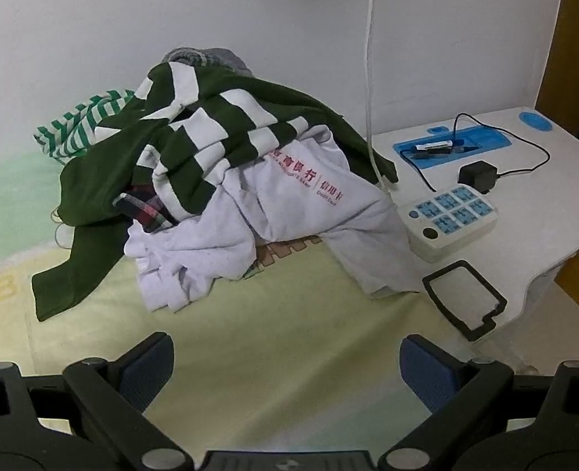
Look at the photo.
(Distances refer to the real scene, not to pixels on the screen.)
Measured point to point, the spot at (448, 18) and the spot at (176, 348) are 30.5 in apart.
The estimated depth of the spot at (448, 18) from the camera is 27.9 in.
Between the spot at (144, 94) and the spot at (150, 179), the distance is 4.8 in.
Seen from the camera, the spot at (144, 94) lies at a depth of 16.0 in.
The distance between the lens and the spot at (189, 303) is 13.3 in.
The vector from the spot at (373, 121) to the spot at (189, 303) has a length of 23.1 in.
Measured from the camera, the spot at (176, 348) is 12.2 in away.
Relative to the camera, the spot at (58, 84) sits at a depth of 18.8 in.
